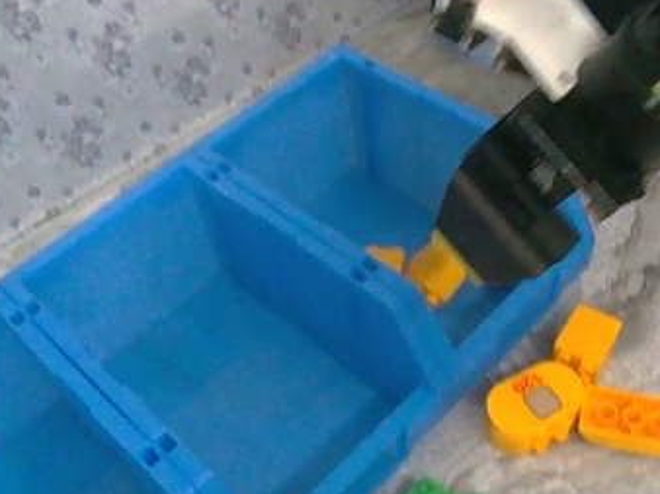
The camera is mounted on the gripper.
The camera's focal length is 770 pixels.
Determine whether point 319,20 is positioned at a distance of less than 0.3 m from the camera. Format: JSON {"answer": false}
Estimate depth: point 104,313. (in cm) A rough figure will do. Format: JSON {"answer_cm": 54}
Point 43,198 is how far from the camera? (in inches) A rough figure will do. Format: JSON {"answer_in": 27}
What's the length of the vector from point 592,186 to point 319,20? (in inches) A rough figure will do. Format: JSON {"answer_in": 21}
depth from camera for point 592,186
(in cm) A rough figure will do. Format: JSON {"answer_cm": 32}
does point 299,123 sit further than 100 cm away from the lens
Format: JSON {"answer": false}
